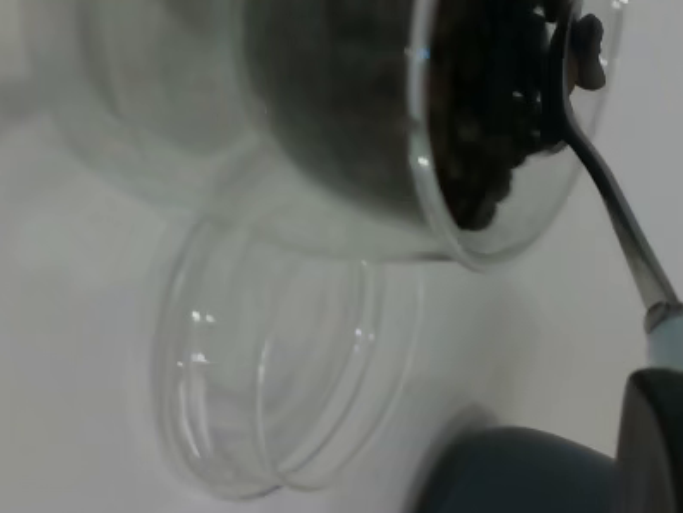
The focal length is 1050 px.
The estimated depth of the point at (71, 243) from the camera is 21.6 centimeters.
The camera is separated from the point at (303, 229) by 28.4 centimeters.
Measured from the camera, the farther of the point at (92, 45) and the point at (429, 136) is the point at (92, 45).
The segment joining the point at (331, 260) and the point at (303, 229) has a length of 2.0 centimeters.
